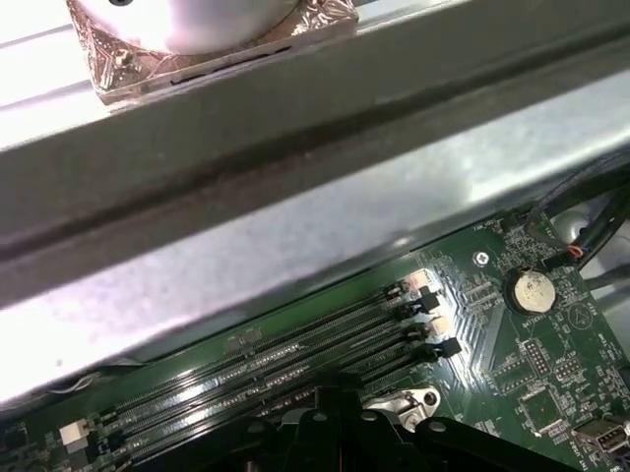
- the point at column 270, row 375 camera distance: 17 centimeters.
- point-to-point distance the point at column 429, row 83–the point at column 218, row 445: 10 centimeters.
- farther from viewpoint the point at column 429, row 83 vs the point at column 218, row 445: The point at column 218, row 445.
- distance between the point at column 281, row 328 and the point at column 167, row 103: 15 centimeters.
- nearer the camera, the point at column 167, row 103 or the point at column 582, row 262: The point at column 167, row 103.
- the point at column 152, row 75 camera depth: 22 centimeters.
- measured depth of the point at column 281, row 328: 18 centimeters.
